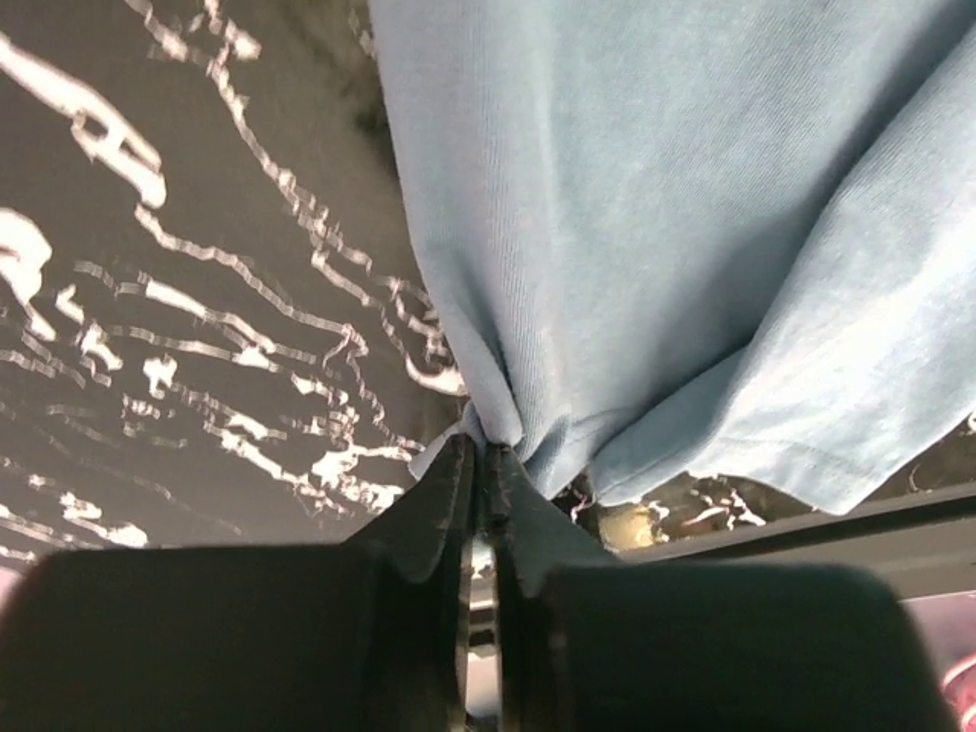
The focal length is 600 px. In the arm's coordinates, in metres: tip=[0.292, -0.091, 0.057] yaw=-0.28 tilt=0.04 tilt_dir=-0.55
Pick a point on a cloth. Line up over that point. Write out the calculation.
Cloth: at (693, 212)
Going straight down, the gripper lands at: (482, 448)
Offset right in the image ≈ 0.053 m
Offset up in the image ≈ 0.040 m
Image right, in the arm's axes = (cos(yaw), sin(yaw)) = (cos(-0.28), sin(-0.28)) = (0.961, -0.276)
Image up, in the arm's axes = (-sin(yaw), cos(yaw)) = (0.276, 0.961)
Move = offset right × image right + offset up × image up = 0.053 × (0.961, -0.276) + 0.040 × (0.276, 0.961) = (0.062, 0.024) m
Goal = tip + move = (0.292, -0.091) + (0.062, 0.024) = (0.354, -0.067) m
Distance to move = √(0.062² + 0.024²) = 0.066 m
Already lined up (within 0.02 m)? 0.066 ≥ 0.02, so no
